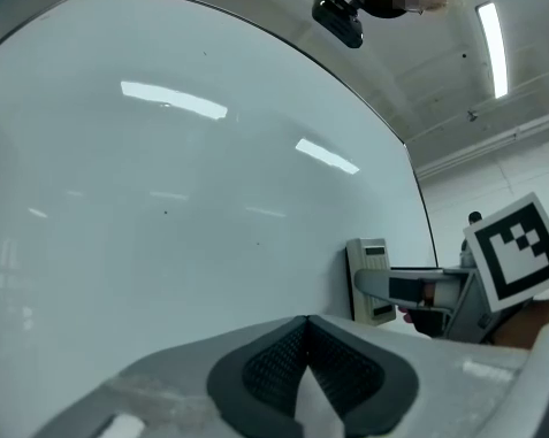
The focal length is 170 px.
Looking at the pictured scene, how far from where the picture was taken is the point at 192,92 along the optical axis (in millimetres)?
181

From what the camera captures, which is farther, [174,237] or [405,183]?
[405,183]

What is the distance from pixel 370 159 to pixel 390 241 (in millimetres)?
201

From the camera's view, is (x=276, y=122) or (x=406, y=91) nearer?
(x=276, y=122)

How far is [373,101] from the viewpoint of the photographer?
7.462ft

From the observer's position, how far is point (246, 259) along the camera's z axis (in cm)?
16.3

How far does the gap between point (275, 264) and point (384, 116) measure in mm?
3455

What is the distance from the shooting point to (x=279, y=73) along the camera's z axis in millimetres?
281

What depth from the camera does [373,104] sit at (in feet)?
7.559

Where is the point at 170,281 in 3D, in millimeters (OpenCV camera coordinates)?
(-84, 49, 128)

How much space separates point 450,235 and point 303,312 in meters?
4.079

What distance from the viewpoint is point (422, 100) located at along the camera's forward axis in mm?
1938

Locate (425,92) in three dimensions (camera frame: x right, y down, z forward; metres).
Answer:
(2.341, -2.118, 1.820)

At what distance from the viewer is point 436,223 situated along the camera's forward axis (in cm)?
260.6

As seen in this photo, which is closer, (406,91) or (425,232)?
(425,232)

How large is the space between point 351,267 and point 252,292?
125mm

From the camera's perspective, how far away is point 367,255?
187mm

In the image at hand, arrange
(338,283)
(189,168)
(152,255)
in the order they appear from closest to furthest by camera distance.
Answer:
1. (152,255)
2. (189,168)
3. (338,283)

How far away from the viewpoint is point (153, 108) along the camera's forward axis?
0.503 feet

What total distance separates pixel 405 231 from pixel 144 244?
0.508 meters

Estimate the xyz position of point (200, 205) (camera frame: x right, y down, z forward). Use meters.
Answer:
(-0.068, -0.013, 0.156)

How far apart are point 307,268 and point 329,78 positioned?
0.516 m

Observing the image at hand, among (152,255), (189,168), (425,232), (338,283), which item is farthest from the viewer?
(425,232)
